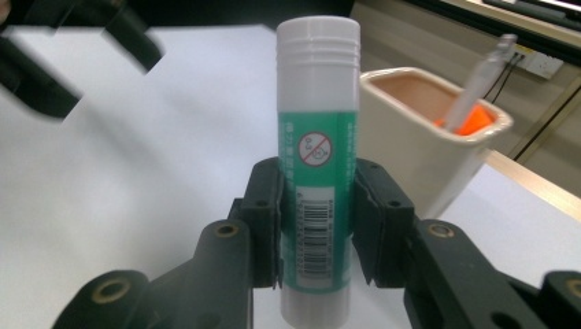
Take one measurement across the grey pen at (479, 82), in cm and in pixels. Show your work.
Actual span: about 1.2 cm
Edge pixels: (470, 76), (489, 88)
Apparent span = sqrt((489 - 470)^2 + (88 - 76)^2) = 22 px
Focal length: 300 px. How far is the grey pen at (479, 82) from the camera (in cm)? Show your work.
Distance = focal length * actual span / apparent span = 300 * 1.2 / 22 = 16.4 cm
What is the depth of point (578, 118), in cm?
108.6
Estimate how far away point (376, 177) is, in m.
0.090
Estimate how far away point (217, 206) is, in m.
0.221
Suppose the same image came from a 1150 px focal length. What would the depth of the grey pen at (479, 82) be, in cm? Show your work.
Distance = focal length * actual span / apparent span = 1150 * 1.2 / 22 = 62.7 cm
